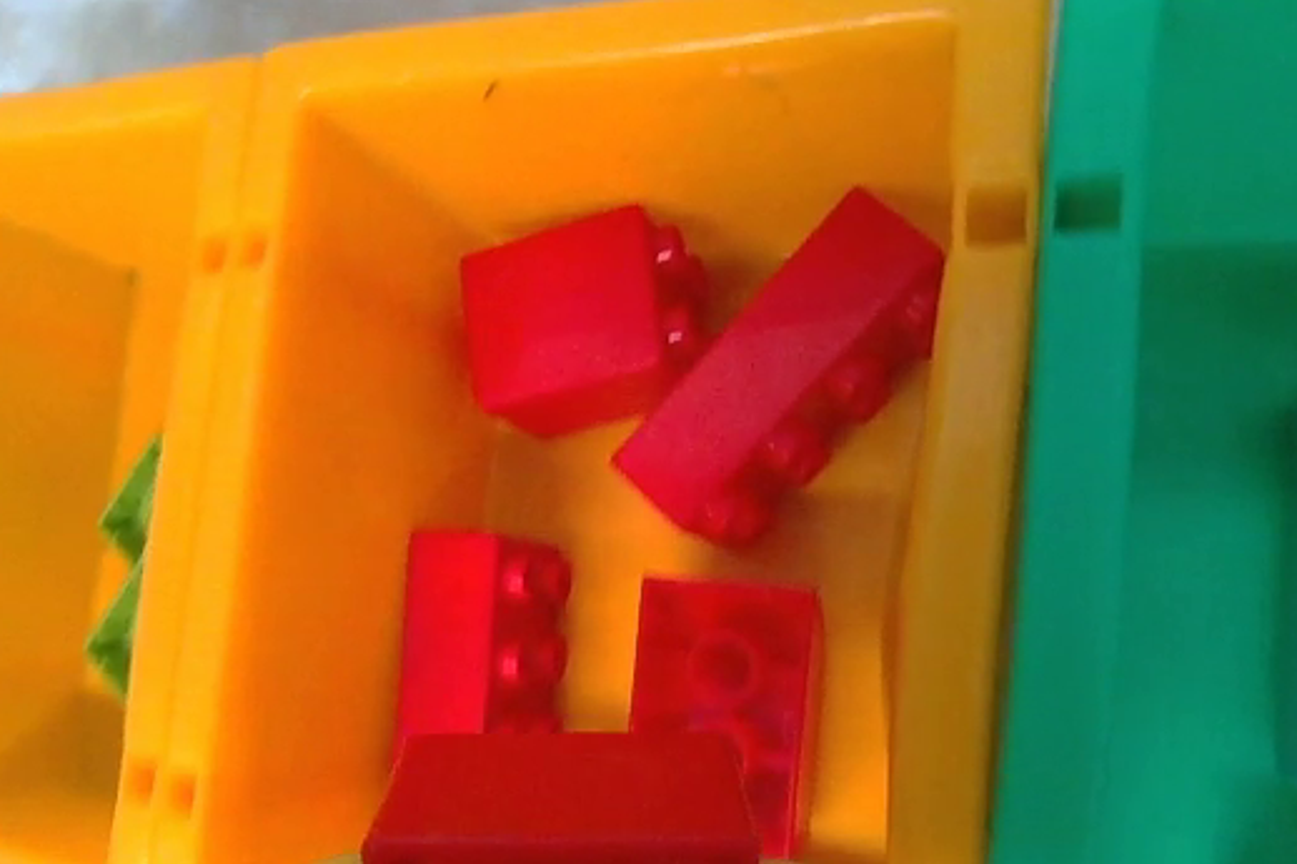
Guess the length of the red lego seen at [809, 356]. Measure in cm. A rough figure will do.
around 6 centimetres
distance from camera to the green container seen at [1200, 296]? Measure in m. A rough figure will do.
around 0.17 metres
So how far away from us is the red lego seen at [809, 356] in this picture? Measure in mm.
around 167 millimetres
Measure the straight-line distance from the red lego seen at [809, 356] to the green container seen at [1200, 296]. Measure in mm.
around 71 millimetres
